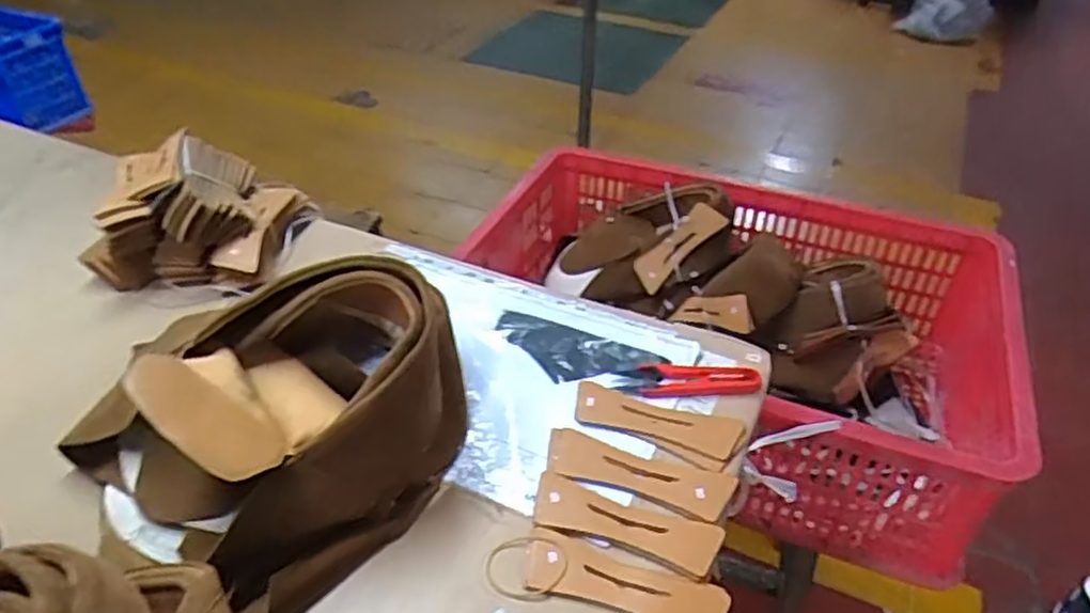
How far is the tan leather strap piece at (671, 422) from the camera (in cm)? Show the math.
Edge pixels: (576, 401), (741, 443)
True size: about 13.2 cm
Size in the image = sqrt((741 - 576)^2 + (443 - 401)^2) = 170 px
Focal length: about 740 px
Depth = focal length * true size / size in the image = 740 * 13.2 / 170 = 57.5 cm
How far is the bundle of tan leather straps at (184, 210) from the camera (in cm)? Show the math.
Edge pixels: (108, 193), (270, 274)
True size: about 17.5 cm
Size in the image = sqrt((270 - 108)^2 + (274 - 193)^2) = 181 px
Depth = focal length * true size / size in the image = 740 * 17.5 / 181 = 71.5 cm
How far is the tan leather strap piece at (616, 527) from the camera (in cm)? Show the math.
Edge pixels: (536, 497), (717, 553)
True size: about 12.9 cm
Size in the image = sqrt((717 - 536)^2 + (553 - 497)^2) = 189 px
Depth = focal length * true size / size in the image = 740 * 12.9 / 189 = 50.5 cm
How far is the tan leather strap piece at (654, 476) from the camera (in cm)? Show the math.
Edge pixels: (549, 448), (729, 501)
True size: about 13.6 cm
Size in the image = sqrt((729 - 549)^2 + (501 - 448)^2) = 188 px
Depth = focal length * true size / size in the image = 740 * 13.6 / 188 = 53.5 cm
